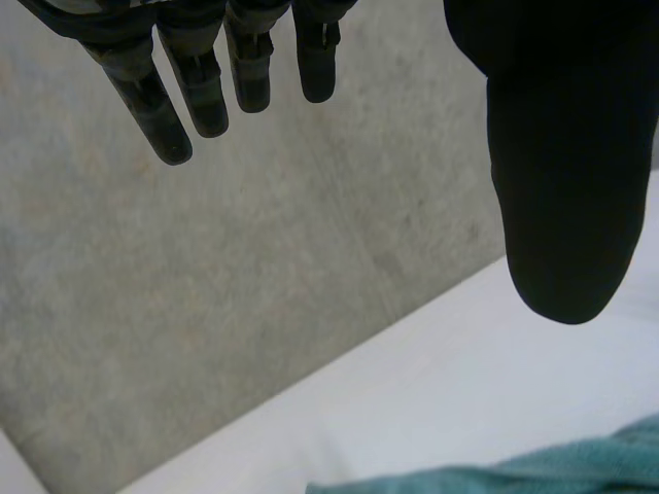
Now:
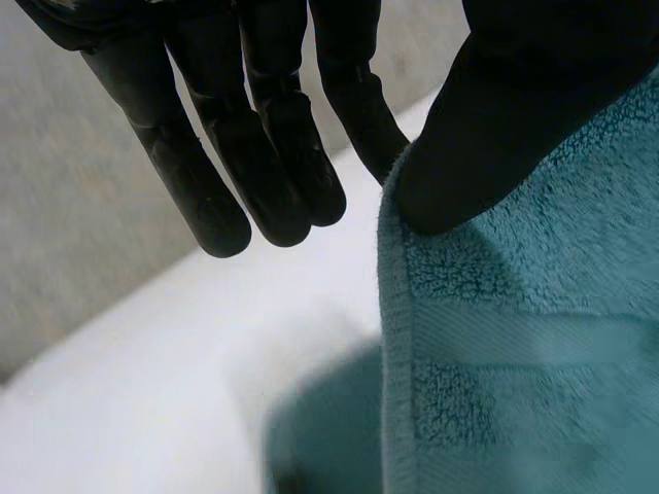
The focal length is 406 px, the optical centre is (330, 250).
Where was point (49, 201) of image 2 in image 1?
[148, 350]
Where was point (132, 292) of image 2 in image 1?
[203, 439]
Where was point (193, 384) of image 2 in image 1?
out of view
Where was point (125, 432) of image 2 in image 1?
out of view
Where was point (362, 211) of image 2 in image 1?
[441, 403]
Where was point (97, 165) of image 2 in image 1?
[193, 319]
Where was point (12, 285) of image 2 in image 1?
[102, 426]
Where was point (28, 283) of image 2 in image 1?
[115, 424]
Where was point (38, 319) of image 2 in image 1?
[116, 460]
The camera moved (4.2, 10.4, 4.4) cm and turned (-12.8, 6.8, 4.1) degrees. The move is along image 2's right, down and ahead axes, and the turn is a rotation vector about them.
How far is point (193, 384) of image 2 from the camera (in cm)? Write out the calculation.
Same point in image 1: out of view, so can't triangulate
Depth ≈ 34.2 cm
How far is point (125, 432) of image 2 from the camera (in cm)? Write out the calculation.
Same point in image 1: out of view, so can't triangulate
Depth ≈ 33.3 cm
